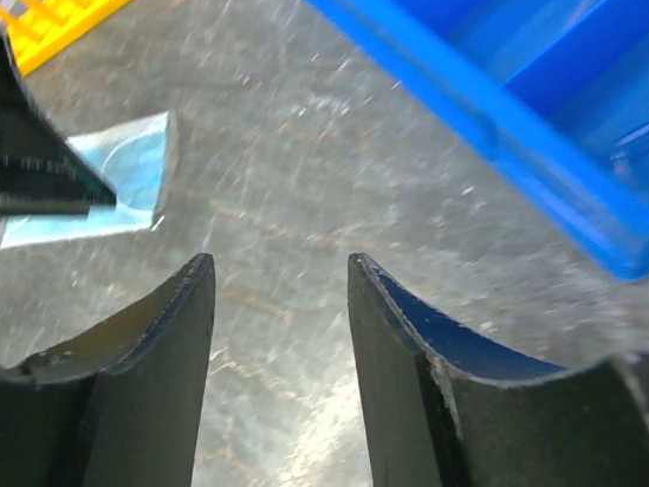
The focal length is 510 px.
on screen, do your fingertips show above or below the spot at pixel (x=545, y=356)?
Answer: above
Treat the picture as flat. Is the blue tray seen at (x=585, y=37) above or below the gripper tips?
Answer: above
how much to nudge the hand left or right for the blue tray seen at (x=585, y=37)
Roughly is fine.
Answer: right: 5 inches
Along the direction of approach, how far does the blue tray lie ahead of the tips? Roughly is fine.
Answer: 5 inches
